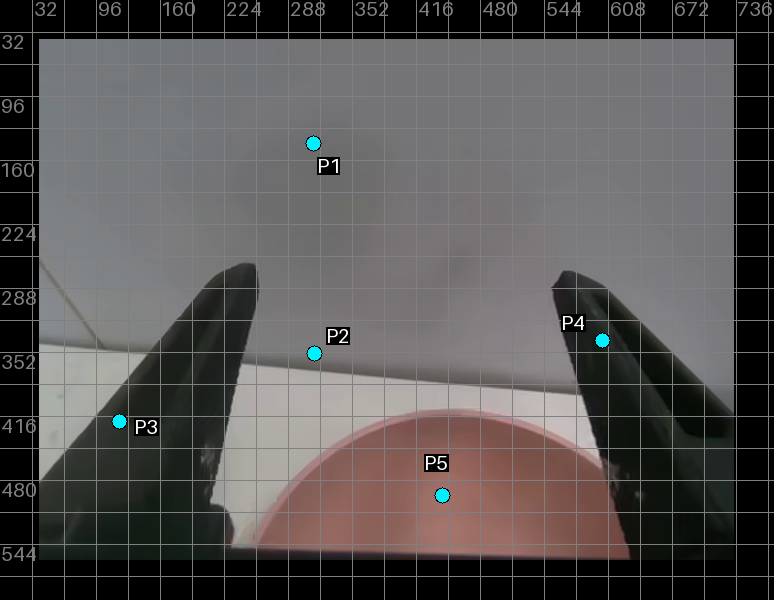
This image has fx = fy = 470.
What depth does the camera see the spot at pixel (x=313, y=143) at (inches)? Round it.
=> 7
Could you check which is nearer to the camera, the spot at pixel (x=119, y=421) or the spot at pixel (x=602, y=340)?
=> spot at pixel (x=119, y=421)
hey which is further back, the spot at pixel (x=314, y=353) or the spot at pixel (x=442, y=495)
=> spot at pixel (x=314, y=353)
